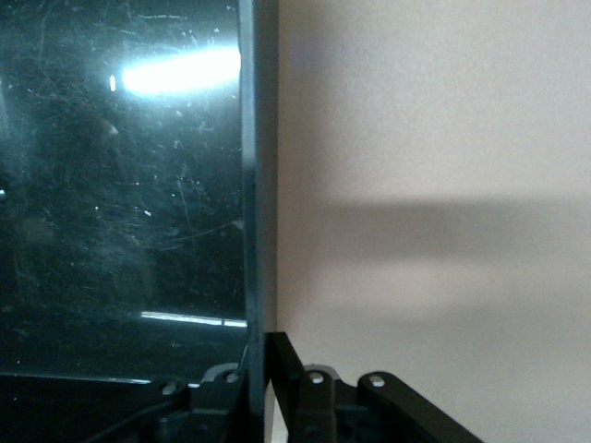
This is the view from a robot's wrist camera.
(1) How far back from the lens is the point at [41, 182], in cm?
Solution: 20.2
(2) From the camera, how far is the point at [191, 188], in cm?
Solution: 19.7
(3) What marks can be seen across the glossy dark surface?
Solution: Fine scratches and small specks
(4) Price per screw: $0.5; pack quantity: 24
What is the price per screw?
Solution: $0.5 per screw
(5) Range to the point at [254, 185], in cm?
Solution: 10.1
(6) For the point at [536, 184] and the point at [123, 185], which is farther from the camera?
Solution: point at [123, 185]
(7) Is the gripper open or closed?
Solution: It's hard to tell, because only part of the gripper is in view.
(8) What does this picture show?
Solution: A scratched, glossy dark panel with bright reflections stands beside a plain beige surface with soft shadows, and black gripper parts with screws are at the bottom.
